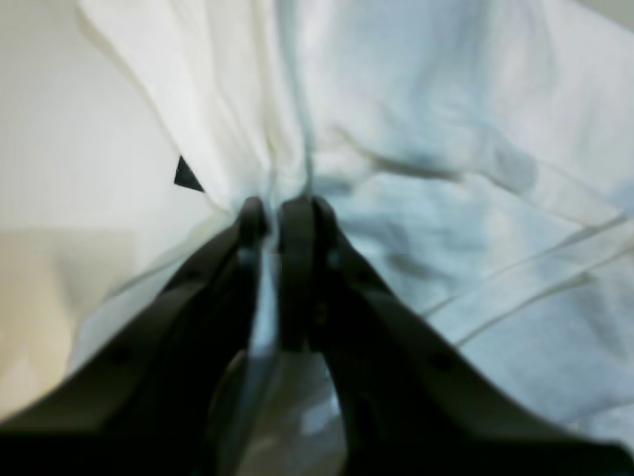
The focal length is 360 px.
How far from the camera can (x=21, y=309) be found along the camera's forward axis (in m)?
0.11

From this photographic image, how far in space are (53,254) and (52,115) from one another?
4.4cm

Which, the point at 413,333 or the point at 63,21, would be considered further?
the point at 63,21

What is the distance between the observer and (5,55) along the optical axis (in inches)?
4.06

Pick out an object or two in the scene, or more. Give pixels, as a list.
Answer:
- small black label (187,177)

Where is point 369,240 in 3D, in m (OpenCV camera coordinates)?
(0.019, 0.001, 0.133)

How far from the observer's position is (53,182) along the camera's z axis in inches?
4.22

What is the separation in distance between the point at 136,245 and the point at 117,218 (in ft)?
0.04

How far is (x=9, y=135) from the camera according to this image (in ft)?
0.34

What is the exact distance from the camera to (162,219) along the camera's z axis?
0.12 metres

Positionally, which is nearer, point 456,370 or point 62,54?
point 456,370

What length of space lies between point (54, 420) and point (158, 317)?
2.5 centimetres

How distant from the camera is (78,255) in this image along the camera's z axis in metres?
0.11

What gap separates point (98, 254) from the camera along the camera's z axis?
0.368ft

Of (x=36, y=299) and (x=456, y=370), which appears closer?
(x=456, y=370)

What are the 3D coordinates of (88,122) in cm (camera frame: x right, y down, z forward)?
(-7.3, -3.7, 10.9)

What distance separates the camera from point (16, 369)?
0.352 ft

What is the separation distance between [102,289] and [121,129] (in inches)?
2.07
